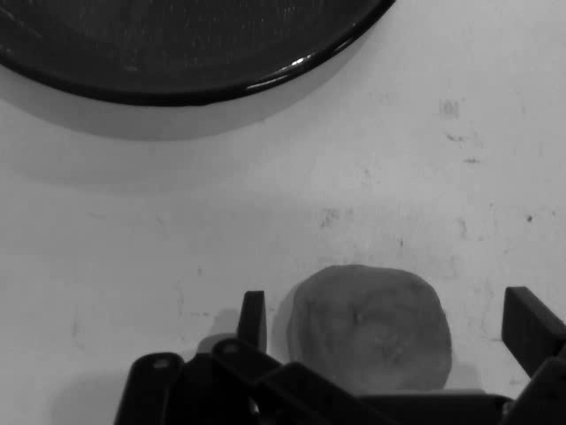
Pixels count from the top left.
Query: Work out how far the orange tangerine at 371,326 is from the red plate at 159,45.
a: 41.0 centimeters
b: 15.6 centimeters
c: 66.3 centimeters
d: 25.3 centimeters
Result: b
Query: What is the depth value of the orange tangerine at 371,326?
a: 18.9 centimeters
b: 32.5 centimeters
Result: a
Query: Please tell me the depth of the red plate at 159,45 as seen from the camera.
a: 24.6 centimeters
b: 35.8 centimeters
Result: a
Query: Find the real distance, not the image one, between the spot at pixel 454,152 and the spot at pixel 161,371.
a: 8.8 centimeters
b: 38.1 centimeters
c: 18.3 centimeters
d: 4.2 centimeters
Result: c
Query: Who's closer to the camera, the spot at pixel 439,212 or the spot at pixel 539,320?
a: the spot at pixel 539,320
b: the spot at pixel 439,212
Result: a
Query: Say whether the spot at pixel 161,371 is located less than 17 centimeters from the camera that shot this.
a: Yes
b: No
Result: a
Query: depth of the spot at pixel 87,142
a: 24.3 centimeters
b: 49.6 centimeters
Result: a
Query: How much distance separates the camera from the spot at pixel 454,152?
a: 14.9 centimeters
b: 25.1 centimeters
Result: b
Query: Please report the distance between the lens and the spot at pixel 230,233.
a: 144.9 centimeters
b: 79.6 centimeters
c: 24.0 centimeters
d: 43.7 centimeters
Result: c
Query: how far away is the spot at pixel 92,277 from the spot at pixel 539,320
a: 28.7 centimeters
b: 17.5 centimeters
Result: b
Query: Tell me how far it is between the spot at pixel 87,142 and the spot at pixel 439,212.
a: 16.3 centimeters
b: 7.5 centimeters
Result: a
